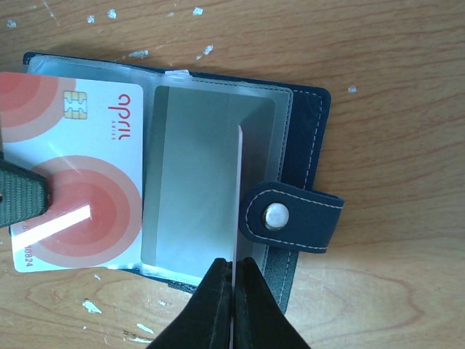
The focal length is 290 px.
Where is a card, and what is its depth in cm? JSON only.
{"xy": [71, 130], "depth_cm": 11.6}
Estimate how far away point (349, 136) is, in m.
0.116
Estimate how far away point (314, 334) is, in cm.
12.8
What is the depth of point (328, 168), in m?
0.119
